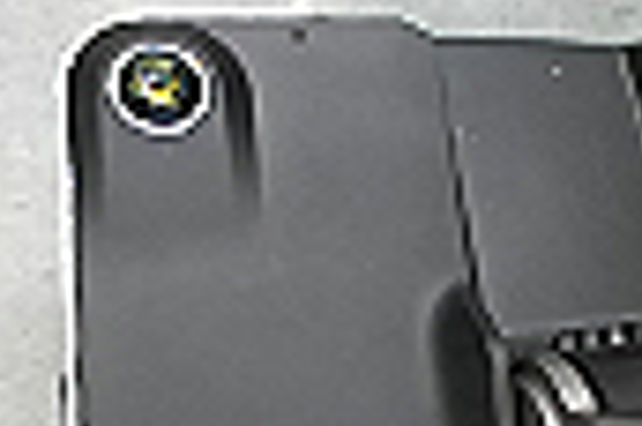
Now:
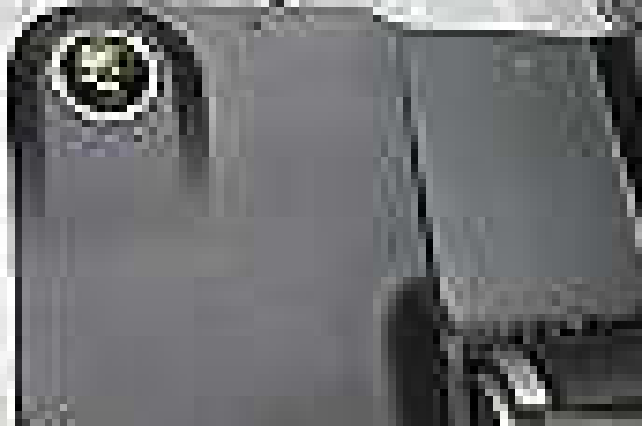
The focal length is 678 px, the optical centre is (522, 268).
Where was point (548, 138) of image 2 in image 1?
[584, 146]
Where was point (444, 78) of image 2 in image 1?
[479, 86]
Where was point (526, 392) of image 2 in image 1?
[571, 397]
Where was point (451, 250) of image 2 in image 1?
[492, 258]
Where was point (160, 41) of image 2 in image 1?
[212, 55]
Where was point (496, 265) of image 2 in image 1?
[534, 272]
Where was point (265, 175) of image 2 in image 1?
[312, 185]
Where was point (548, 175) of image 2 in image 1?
[585, 183]
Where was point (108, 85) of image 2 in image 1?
[162, 100]
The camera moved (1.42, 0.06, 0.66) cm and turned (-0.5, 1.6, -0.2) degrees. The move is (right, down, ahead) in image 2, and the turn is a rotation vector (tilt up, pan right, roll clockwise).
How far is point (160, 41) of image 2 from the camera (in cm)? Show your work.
Same point in image 1: (212, 55)
Lens distortion: small
With the camera's turn undone = (212, 55) rotated by (0.5, -1.6, 0.2) degrees = (189, 44)
Parallax in x = 189 - 160 = 29 px
Pixels from centre = 189 - 522 = -333 px
Depth = (focal length · move right - pixels from centre · move ahead) / parallax = (678 · 1.42 - (-333) · 0.66) / 29 = (962.76 - (-219.78)) / 29 = 1182.54 / 29 = 40.8 cm
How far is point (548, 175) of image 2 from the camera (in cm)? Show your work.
Same point in image 1: (585, 183)
Lens distortion: small
With the camera's turn undone = (585, 183) rotated by (0.5, -1.6, 0.2) degrees = (566, 177)
Parallax in x = 566 - 548 = 18 px
Pixels from centre = 566 - 522 = 44 px
Depth = (focal length · move right - pixels from centre · move ahead) / parallax = (678 · 1.42 - 44 · 0.66) / 18 = (962.76 - 29.04) / 18 = 933.72 / 18 = 51.9 cm
